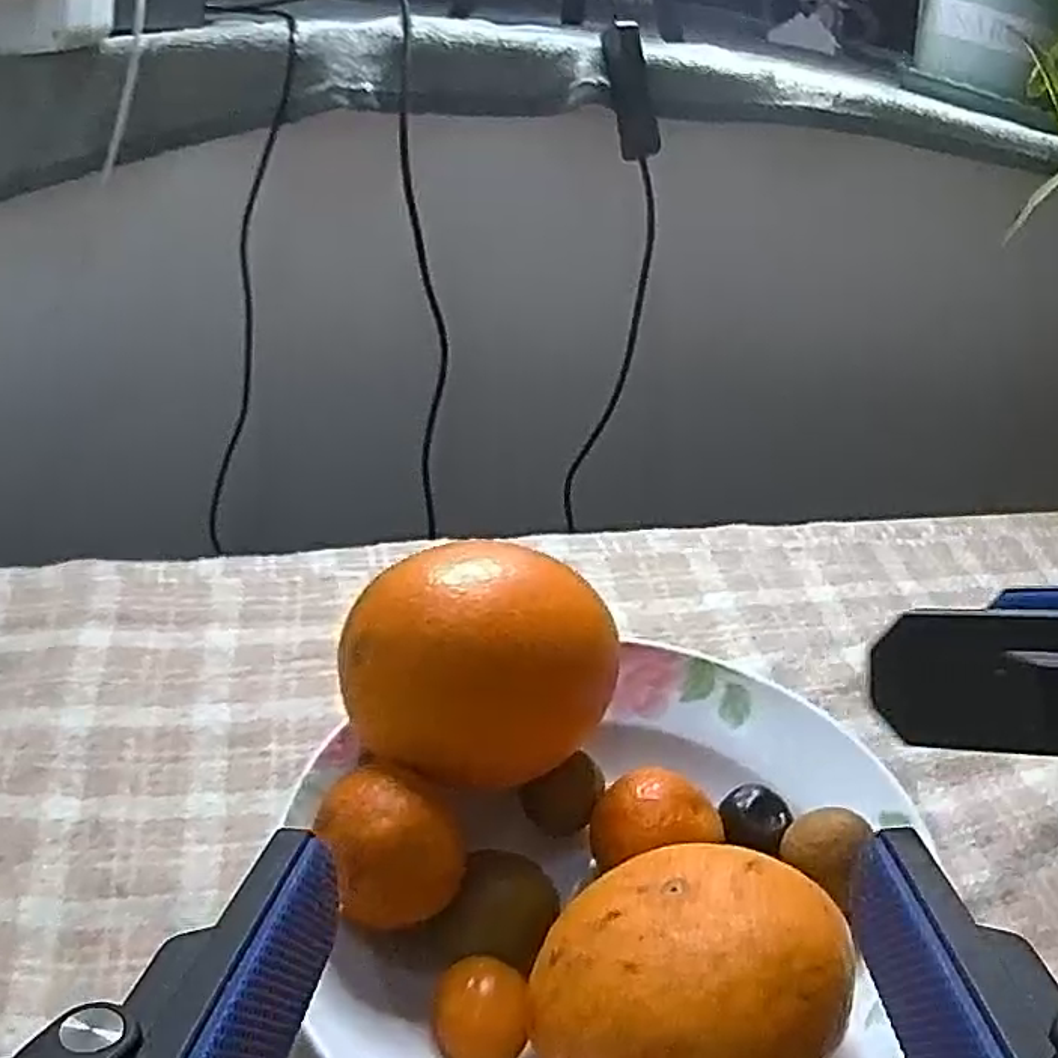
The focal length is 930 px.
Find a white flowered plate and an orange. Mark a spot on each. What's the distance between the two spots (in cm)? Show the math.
White flowered plate: at (702, 718), depth ≈ 28.8 cm
Orange: at (476, 656), depth ≈ 21.3 cm
Offset across the image ≈ 6.5 cm
Depth offset = 28.8 - 21.3 = 7.5 cm
Total distance = sqrt(offset across the image^2 + depth offset^2) = sqrt(6.5^2 + 7.5^2) = 9.9 cm
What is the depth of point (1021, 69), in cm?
47.5
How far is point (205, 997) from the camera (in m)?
0.080
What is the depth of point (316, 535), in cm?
51.4
